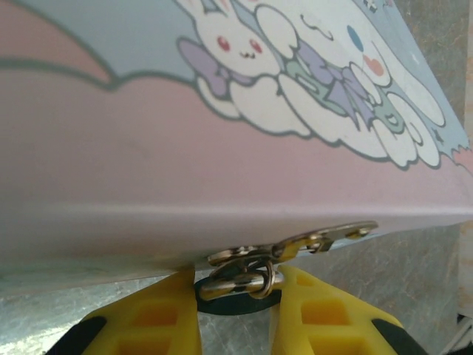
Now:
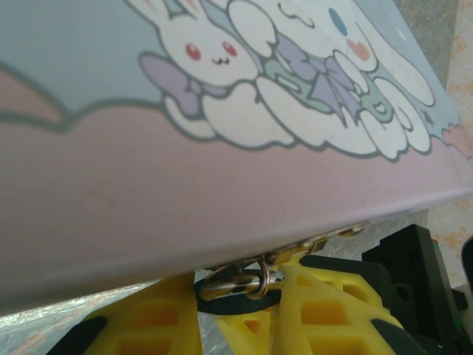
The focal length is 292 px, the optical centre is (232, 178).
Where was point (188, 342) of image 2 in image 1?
on the gripper
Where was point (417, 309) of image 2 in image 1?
out of view
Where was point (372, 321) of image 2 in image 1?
on the gripper
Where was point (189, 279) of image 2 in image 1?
on the gripper
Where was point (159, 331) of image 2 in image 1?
on the gripper
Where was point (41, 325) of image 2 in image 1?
out of view
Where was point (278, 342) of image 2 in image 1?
on the gripper
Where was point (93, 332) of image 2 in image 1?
on the gripper
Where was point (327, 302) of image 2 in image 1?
on the gripper
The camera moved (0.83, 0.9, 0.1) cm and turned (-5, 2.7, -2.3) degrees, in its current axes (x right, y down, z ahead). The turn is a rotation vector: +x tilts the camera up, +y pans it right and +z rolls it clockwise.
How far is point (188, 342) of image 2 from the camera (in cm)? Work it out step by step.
Same point in image 1: it moves with the camera, so can't triangulate
Estimated depth ≈ 5.5 cm
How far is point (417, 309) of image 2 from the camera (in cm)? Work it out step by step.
Same point in image 1: out of view, so can't triangulate
Estimated depth ≈ 12.3 cm
